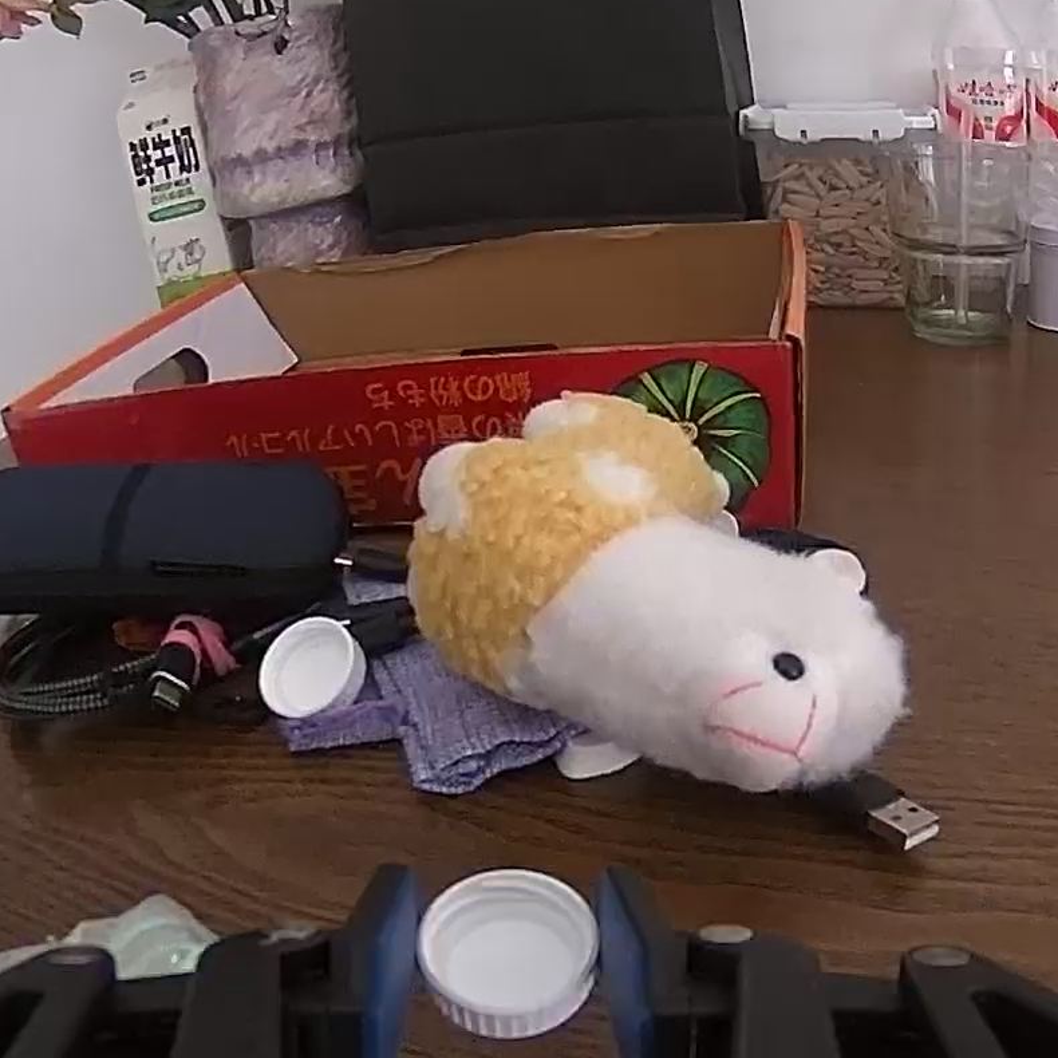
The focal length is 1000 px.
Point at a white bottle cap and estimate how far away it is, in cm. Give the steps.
Pixel: (506, 947)
Edges: (508, 869), (508, 1038)
Size in pixels = 1038 − 869 = 169 px
Actual size ≈ 2.1 cm
Depth = focal length × actual size / size in pixels = 1000 × 2.1 / 169 = 12.4 cm
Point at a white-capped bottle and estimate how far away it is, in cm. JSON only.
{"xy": [975, 52], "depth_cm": 48.9}
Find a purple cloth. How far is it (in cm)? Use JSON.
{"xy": [462, 735], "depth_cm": 24.6}
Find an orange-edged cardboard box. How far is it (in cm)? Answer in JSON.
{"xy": [447, 372], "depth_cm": 32.3}
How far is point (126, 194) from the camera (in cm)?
82.6
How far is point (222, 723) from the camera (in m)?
0.290
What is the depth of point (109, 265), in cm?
88.0
